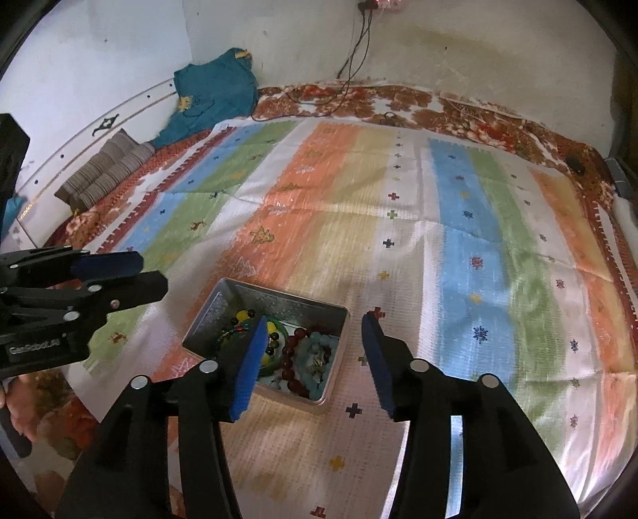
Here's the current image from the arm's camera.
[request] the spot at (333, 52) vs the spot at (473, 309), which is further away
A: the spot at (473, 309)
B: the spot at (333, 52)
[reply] B
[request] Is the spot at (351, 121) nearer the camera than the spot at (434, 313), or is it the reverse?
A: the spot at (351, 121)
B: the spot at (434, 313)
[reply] B
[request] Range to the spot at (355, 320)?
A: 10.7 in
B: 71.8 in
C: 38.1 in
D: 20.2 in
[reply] A
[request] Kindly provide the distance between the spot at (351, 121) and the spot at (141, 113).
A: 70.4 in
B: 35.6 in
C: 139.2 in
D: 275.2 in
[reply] B
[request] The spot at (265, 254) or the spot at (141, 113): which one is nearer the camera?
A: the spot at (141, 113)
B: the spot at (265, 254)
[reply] B
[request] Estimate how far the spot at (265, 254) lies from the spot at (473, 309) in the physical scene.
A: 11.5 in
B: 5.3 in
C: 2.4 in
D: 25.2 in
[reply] A
